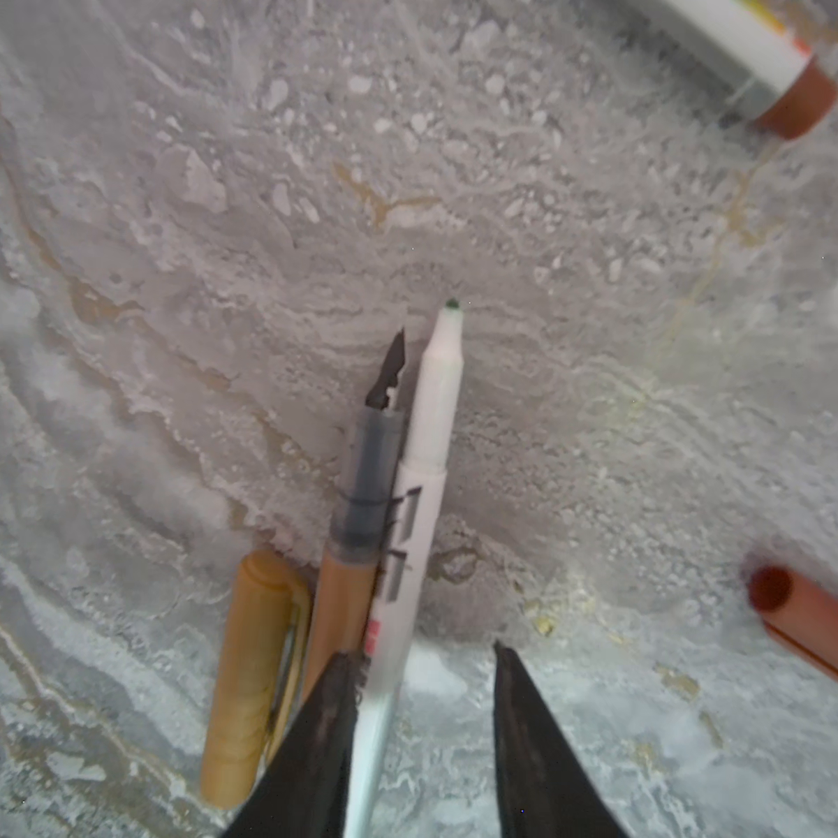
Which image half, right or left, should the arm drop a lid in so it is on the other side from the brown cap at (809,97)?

left

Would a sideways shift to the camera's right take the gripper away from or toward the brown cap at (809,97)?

toward

